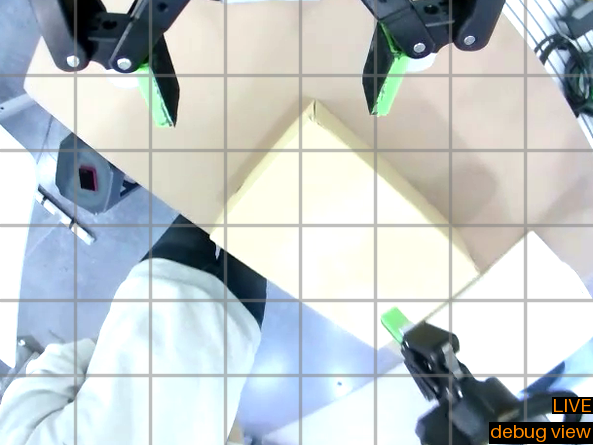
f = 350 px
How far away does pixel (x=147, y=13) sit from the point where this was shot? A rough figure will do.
8 centimetres
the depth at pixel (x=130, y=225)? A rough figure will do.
165 centimetres
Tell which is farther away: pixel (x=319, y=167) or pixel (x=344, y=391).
pixel (x=344, y=391)
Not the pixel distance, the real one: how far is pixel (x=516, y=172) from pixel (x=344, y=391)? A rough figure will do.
233 centimetres
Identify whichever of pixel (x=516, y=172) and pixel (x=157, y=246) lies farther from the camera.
pixel (x=157, y=246)
